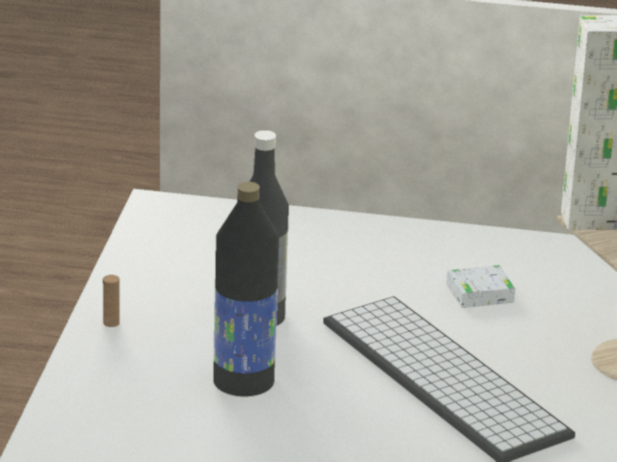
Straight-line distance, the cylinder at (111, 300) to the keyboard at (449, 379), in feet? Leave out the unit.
1.7
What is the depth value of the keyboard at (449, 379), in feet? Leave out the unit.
10.9
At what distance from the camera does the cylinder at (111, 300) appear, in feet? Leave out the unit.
11.2
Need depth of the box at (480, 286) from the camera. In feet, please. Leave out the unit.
11.6
